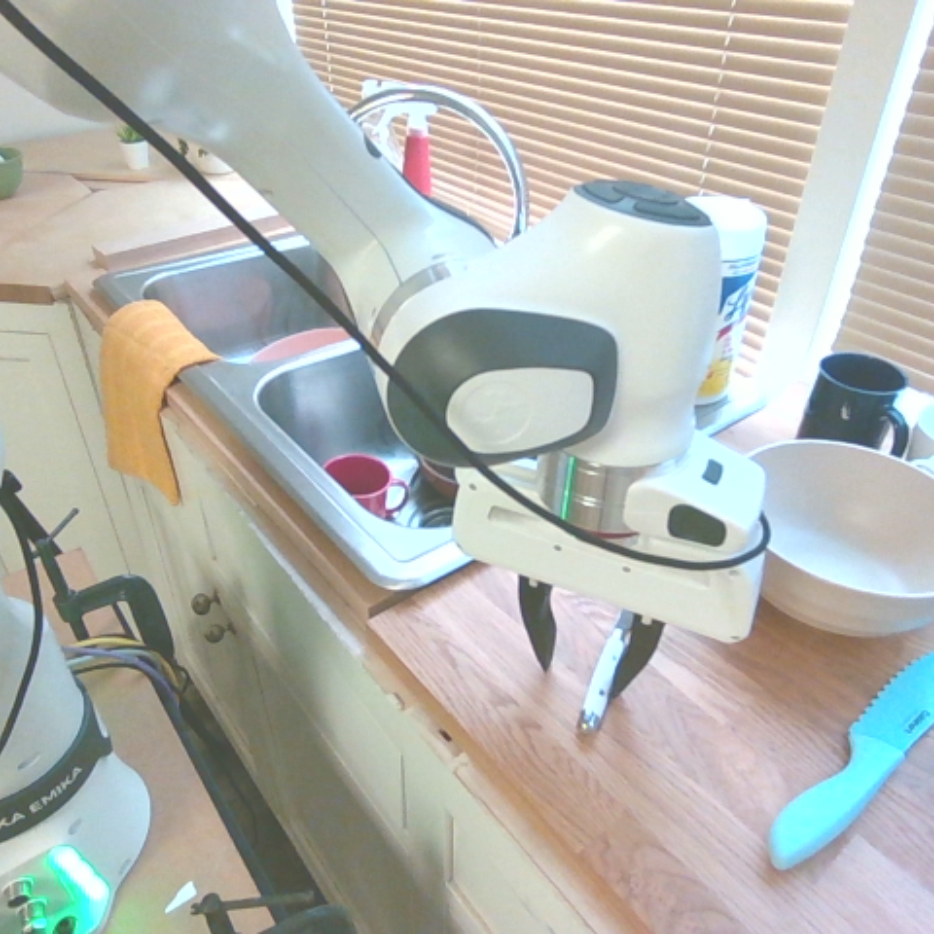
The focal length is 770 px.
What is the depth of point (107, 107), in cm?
27.7
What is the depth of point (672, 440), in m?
0.404
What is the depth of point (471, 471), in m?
0.490
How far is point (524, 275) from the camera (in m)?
0.348
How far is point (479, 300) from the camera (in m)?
0.344
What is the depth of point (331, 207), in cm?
40.6
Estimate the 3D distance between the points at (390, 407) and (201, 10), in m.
0.173
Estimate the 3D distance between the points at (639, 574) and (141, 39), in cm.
36.8
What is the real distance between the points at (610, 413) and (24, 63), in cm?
27.4
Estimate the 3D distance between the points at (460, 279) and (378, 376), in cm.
6.2
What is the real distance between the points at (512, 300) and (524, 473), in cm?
15.8
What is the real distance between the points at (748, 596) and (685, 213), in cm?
21.4
